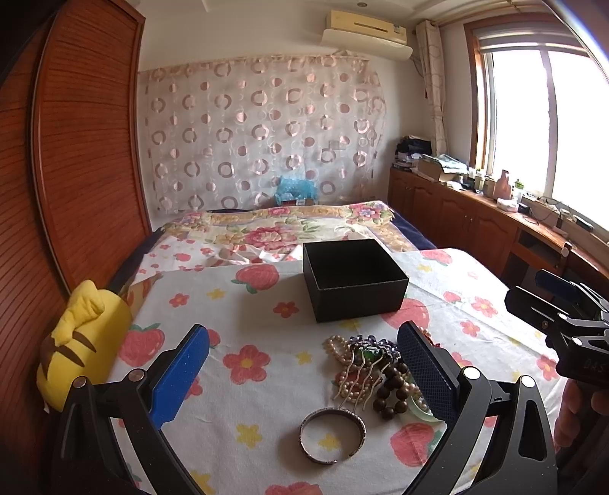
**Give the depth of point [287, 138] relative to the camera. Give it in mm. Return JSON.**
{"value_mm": 1906}

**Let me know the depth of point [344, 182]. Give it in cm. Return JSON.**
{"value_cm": 216.1}

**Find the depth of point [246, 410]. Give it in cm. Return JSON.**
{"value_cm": 19.3}

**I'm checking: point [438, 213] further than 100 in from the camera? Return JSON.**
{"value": false}

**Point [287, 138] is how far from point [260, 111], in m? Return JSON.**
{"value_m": 0.356}

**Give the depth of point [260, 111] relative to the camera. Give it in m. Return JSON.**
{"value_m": 1.726}

